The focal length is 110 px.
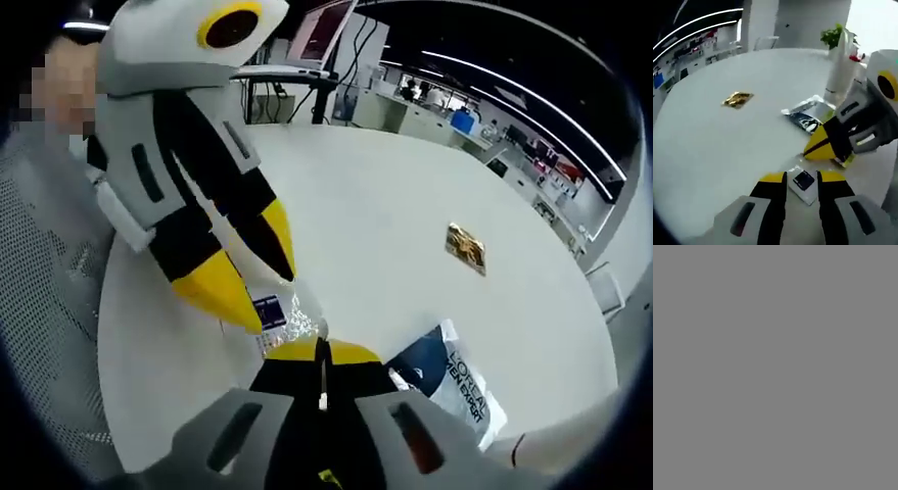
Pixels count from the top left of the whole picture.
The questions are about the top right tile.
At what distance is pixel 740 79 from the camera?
365 millimetres

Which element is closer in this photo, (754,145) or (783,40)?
(754,145)

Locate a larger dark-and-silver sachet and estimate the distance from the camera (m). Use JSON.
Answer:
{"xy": [803, 117], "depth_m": 0.206}

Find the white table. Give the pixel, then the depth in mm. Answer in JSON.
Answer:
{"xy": [716, 148], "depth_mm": 169}

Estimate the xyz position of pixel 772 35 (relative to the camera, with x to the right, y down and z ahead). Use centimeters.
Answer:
(-21.8, -226.8, 219.2)

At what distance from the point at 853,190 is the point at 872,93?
136mm

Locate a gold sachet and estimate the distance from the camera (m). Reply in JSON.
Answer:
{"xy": [738, 98], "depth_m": 0.271}

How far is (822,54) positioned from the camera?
2.847 ft

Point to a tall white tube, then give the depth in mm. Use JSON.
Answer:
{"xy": [839, 66], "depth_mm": 176}

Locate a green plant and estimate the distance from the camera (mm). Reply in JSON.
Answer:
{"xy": [831, 35], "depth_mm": 617}

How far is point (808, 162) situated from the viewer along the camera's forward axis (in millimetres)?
144

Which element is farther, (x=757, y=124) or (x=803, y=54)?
(x=803, y=54)

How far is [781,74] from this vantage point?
1.234ft

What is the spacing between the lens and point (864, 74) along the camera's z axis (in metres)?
0.152

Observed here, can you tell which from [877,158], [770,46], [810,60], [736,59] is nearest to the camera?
[877,158]

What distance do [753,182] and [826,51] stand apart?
1.718m

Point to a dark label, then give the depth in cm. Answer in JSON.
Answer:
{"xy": [803, 181], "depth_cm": 12.5}

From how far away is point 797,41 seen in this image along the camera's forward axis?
2.271 metres

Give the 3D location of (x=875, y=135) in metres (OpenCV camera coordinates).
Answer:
(0.106, 0.014, 0.078)

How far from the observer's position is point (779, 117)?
0.213 meters

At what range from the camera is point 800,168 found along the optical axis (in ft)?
0.457

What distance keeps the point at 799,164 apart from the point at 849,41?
0.849 feet

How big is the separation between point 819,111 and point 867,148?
14.4cm
